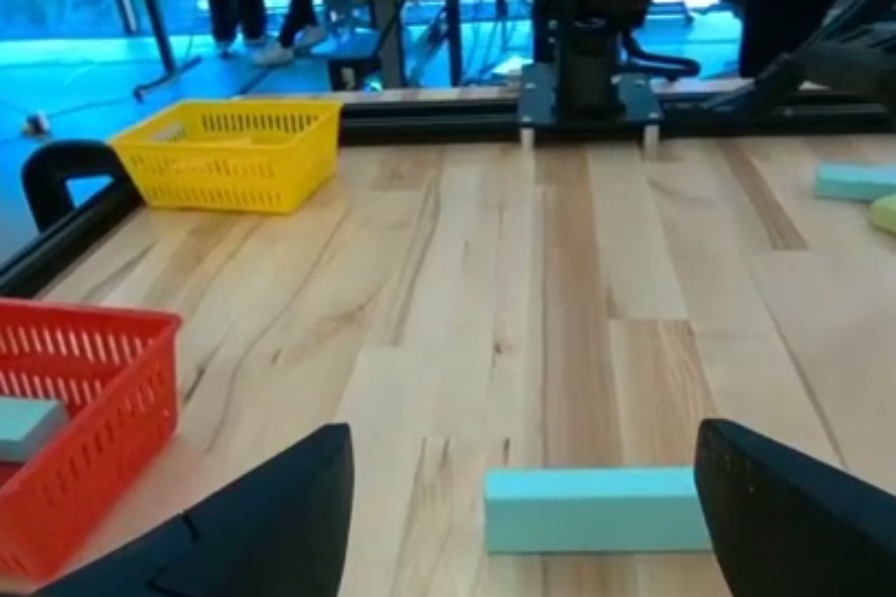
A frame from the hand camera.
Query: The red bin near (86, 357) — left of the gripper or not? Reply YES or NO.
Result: YES
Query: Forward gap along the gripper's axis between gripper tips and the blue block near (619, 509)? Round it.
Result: 12cm.
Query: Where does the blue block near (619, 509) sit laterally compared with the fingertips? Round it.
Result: About 5cm to the right, I think.
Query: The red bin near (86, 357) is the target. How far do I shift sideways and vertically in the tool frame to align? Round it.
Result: Shift 18cm to the left and 7cm down.
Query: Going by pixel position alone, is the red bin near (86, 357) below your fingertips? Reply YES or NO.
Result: NO.
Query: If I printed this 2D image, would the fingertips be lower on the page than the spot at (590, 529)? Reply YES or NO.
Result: NO.
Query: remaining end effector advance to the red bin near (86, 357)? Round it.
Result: 21cm in the pointing direction.
